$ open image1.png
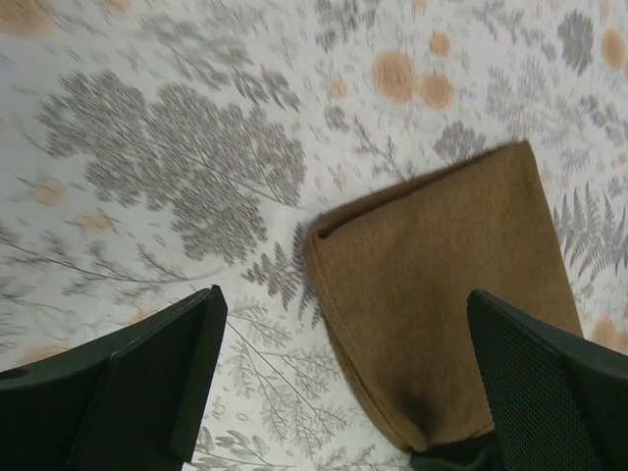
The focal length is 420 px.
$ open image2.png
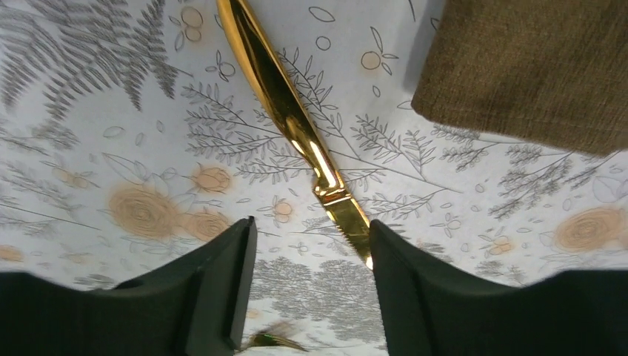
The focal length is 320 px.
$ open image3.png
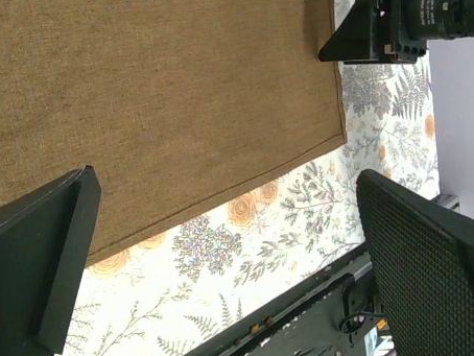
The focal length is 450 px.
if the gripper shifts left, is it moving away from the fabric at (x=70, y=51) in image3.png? No.
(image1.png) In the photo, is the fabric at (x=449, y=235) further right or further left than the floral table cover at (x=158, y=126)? Right.
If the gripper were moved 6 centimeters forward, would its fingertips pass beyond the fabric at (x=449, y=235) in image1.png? No.
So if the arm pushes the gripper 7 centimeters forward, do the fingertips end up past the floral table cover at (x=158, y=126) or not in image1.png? No.
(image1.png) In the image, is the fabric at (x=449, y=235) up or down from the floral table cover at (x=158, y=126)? Down.
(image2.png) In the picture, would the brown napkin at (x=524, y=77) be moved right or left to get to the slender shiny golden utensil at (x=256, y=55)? Left.
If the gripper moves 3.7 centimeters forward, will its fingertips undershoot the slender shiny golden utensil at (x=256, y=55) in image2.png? Yes.
